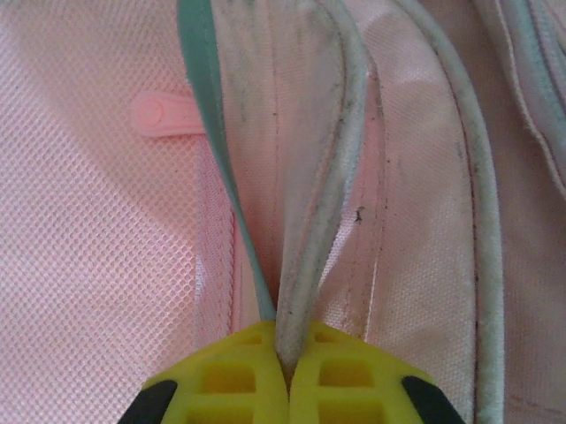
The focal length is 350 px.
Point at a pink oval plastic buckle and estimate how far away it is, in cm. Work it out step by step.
Location: (160, 114)
Edges: (132, 113), (199, 113)
Apparent size = 199 - 132 = 67 px
True size ≈ 2.1 cm
Depth = focal length × true size / apparent size = 350 × 2.1 / 67 = 11.0 cm
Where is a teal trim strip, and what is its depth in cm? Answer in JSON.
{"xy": [195, 41], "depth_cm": 11.2}
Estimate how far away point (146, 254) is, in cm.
10.6
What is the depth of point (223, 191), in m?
0.110
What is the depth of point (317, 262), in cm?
7.9
